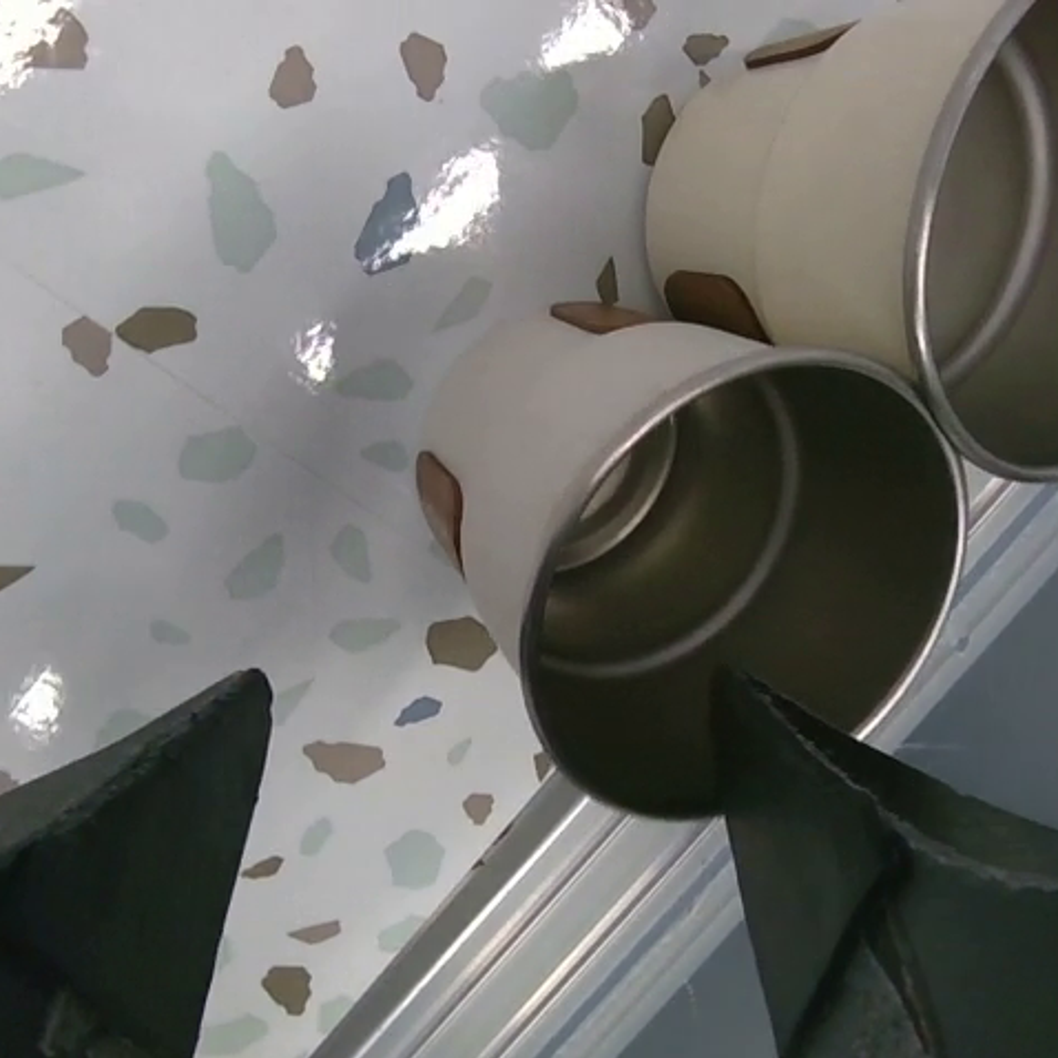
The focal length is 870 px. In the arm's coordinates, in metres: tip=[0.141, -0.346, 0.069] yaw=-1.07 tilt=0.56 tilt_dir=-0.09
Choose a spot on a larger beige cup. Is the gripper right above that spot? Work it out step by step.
Larger beige cup: pixel (970, 193)
Going straight down, the gripper lands at: (491, 680)
Gap right in the picture ~ 0.112 m
Gap up in the picture ~ 0.080 m
Picture right, in the arm's axes = (cos(yaw), sin(yaw)) = (cos(-1.07), sin(-1.07)) = (0.480, -0.877)
Picture up, in the arm's axes = (-sin(yaw), cos(yaw)) = (0.877, 0.480)
Move = gap right * picture right + gap up * picture up = 0.112 * (0.480, -0.877) + 0.080 * (0.877, 0.480) = (0.124, -0.060) m
Target = tip + move = (0.141, -0.346) + (0.124, -0.060) = (0.265, -0.406) m
Distance to move = sqrt(0.124**2 + (-0.060)**2) = 0.138 m
Lined up (within 0.02 m)? 0.138 >= 0.02, so no
